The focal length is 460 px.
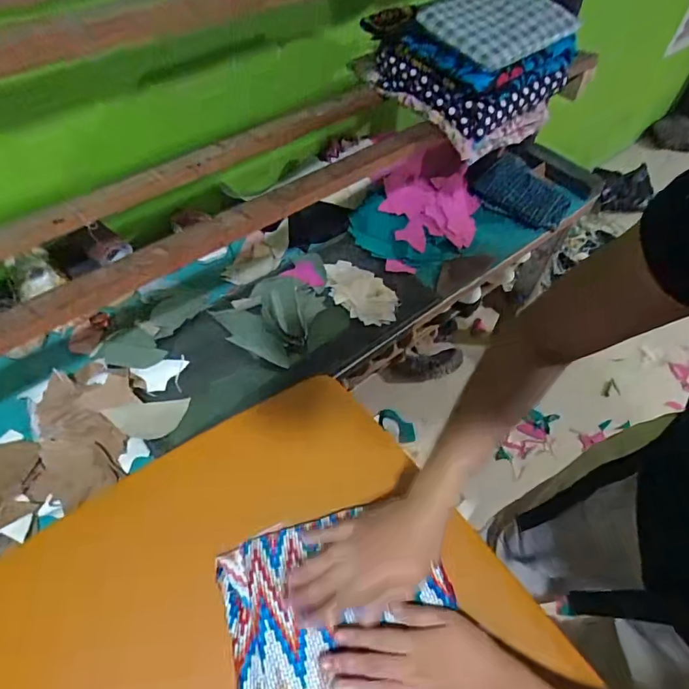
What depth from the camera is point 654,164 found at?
232.9cm

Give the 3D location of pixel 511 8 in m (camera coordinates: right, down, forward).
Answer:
(0.247, -0.496, 0.682)

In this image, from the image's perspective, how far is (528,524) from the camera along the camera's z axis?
0.674 metres

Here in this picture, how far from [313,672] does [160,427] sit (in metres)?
0.387

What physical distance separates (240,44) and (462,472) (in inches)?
31.16

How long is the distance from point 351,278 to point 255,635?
0.590 meters

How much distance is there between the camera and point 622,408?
1405 mm

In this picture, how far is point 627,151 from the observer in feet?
7.527

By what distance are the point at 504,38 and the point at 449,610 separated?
0.714 metres

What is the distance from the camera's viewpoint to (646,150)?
7.506 feet

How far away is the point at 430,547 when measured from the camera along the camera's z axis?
420 mm

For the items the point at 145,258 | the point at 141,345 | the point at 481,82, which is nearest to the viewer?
the point at 145,258

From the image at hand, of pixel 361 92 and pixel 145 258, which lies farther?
pixel 361 92

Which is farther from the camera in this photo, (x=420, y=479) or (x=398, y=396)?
(x=398, y=396)

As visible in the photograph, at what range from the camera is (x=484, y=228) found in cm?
98.1

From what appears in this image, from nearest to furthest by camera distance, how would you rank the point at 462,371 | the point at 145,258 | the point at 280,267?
the point at 145,258, the point at 280,267, the point at 462,371

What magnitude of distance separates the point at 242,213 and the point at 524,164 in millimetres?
750

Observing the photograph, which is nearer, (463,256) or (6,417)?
(6,417)

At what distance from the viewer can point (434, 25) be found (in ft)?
2.147

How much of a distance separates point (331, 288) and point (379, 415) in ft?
2.061

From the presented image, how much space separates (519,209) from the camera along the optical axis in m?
0.986

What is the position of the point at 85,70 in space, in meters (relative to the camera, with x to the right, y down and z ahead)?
(-0.425, -0.450, 0.760)

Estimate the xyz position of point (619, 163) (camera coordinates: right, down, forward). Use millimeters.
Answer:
(1366, -900, 2299)
